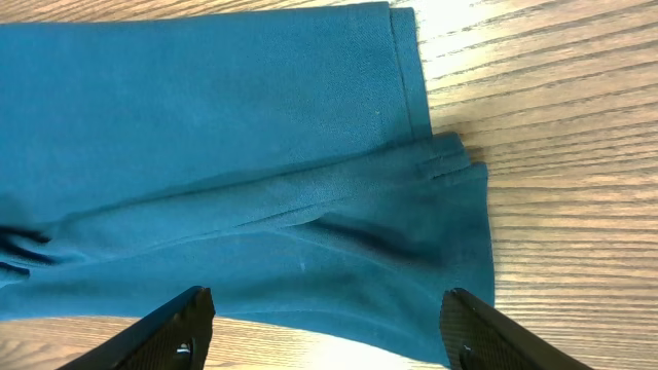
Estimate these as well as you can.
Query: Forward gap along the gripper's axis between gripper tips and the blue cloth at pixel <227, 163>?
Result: 16.7 cm
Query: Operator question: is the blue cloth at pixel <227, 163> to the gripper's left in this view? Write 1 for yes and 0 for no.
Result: 1
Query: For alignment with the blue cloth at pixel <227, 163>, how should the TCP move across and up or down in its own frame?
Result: 7.6 cm left, 2.1 cm down
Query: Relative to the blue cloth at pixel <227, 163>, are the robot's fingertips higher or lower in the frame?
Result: lower
